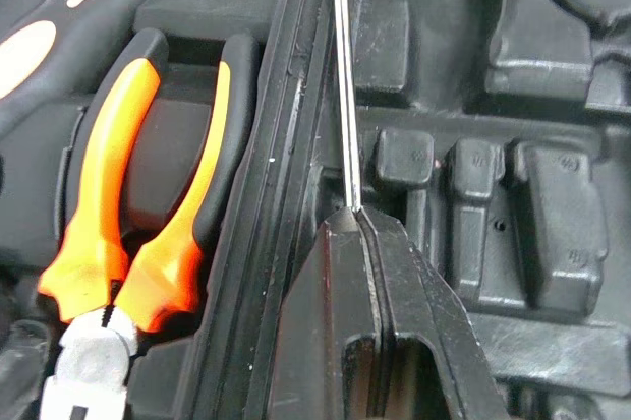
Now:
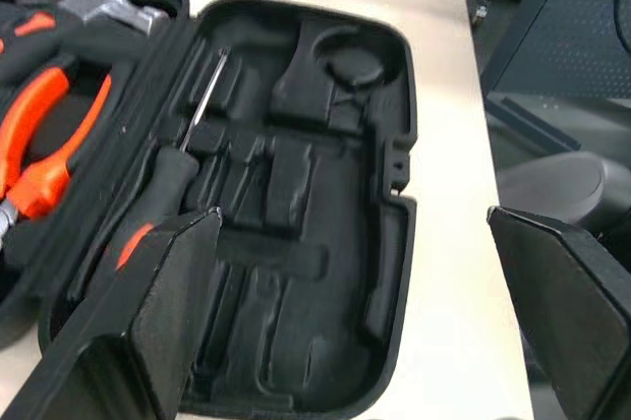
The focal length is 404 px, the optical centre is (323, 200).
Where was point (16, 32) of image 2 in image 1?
[69, 3]
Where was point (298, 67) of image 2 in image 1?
[516, 7]
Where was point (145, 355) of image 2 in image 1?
on the gripper
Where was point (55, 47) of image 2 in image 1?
[127, 20]
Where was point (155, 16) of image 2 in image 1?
out of view
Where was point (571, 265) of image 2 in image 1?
on the gripper
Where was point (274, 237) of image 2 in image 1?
[546, 323]
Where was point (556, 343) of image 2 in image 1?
on the gripper
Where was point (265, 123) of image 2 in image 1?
[470, 110]
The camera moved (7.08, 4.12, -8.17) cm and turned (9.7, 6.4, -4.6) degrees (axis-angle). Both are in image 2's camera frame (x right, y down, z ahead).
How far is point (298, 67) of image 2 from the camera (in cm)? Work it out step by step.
Same point in image 1: (516, 7)
Lens distortion: small
With the camera's turn undone = (516, 7) rotated by (-9.7, -6.4, 4.6) degrees = (464, 104)
Parallax in x = 464 - 298 = 166 px
Pixels from centre = 464 - 323 = 141 px
Depth = (focal length * move right - pixels from centre * move ahead) / parallax = (404 * 7.08 - 141 * (-8.17)) / 166 = (2860.32 - (-1151.97)) / 166 = 4012.29 / 166 = 24.2 cm
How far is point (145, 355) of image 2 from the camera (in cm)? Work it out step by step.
Same point in image 1: it moves with the camera, so can't triangulate
Depth ≈ 6.1 cm
